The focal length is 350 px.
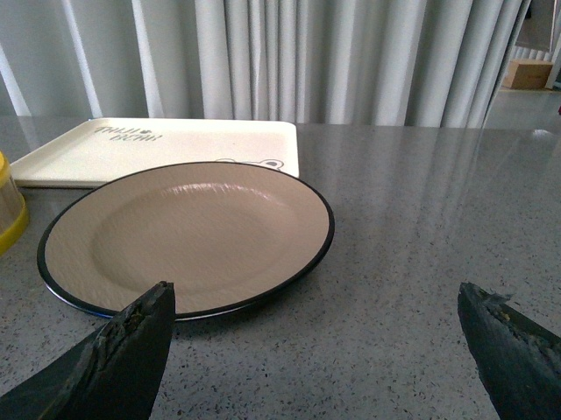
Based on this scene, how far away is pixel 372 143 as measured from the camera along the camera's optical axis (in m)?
0.609

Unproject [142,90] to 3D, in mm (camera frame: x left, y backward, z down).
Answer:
(278, -698, -250)

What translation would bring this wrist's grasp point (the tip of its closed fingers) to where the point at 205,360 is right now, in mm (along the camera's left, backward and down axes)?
(56, -121, 71)

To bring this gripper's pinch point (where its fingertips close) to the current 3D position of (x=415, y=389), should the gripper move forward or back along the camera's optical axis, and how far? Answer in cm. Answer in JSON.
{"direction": "forward", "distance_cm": 10.6}

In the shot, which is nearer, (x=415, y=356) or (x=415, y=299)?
(x=415, y=356)

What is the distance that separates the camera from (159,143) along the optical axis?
57.2 cm

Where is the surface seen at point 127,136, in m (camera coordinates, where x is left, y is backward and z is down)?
(0.266, -0.604, -0.136)

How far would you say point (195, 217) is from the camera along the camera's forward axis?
32.7cm

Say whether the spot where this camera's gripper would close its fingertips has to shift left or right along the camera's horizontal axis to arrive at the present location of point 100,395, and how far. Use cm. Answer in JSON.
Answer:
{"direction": "left", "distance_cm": 4.3}

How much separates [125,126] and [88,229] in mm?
436

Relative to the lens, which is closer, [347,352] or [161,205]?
[347,352]

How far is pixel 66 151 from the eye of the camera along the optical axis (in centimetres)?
53.9

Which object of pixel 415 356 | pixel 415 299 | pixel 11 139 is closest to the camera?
pixel 415 356

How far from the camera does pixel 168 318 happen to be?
95 mm

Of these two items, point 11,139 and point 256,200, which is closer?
point 256,200

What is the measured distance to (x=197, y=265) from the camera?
0.284m

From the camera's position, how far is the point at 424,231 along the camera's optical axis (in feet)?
1.186

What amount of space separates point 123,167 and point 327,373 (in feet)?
1.343

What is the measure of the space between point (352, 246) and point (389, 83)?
0.462 meters

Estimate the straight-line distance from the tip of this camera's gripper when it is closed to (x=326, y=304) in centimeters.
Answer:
17.6

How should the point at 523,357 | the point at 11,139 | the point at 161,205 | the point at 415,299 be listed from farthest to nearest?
1. the point at 11,139
2. the point at 161,205
3. the point at 415,299
4. the point at 523,357

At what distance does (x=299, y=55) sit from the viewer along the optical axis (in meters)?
0.630

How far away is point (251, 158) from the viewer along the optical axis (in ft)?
1.716

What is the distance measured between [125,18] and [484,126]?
0.721 m

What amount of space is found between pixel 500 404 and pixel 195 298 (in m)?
0.168

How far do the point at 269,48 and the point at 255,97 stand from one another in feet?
0.305

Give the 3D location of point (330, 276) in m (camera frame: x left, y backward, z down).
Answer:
(-0.042, -0.296, 0.053)
